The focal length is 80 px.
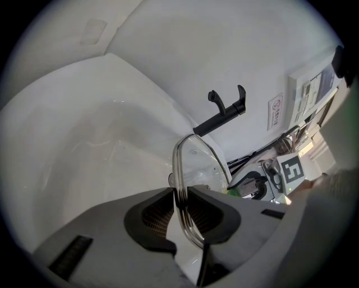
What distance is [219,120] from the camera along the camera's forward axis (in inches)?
9.73

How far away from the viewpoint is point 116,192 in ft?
0.47

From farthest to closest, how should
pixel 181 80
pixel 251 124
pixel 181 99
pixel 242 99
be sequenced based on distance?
pixel 251 124 > pixel 181 99 > pixel 181 80 > pixel 242 99

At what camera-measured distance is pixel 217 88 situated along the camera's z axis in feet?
0.85

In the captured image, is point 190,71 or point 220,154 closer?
point 190,71

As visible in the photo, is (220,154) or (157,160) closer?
(157,160)

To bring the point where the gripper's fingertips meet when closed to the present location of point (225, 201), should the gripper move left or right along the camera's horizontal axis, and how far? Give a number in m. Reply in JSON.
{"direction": "right", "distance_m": 0.030}

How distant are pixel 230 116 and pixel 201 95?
125 millimetres

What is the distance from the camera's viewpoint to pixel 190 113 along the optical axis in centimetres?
32.6

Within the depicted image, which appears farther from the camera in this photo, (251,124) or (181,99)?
(251,124)

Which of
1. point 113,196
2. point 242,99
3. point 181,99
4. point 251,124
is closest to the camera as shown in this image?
point 113,196

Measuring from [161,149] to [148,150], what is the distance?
0.129ft

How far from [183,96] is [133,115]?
0.641ft

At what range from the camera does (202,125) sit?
0.28m

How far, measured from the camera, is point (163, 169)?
0.845 feet

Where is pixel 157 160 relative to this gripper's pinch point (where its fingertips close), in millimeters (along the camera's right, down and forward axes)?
(-74, -3, 142)

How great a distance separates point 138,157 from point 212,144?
0.36 m

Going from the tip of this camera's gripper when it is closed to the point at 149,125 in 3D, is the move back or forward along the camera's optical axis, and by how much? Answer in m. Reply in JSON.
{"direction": "forward", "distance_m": 0.076}

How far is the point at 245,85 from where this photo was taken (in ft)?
0.79

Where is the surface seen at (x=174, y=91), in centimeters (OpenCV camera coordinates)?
(-1.6, -17.9, 26.0)

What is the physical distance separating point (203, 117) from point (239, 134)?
288 mm

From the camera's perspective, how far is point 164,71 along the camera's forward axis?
0.21 meters

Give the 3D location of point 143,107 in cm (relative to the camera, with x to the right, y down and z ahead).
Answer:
(-7.4, -7.8, 16.2)

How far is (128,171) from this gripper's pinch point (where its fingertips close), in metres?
0.15

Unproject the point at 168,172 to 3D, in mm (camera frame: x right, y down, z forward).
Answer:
(-35, 94, 268)

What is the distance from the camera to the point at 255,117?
358mm

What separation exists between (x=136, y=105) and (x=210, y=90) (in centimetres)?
25.4
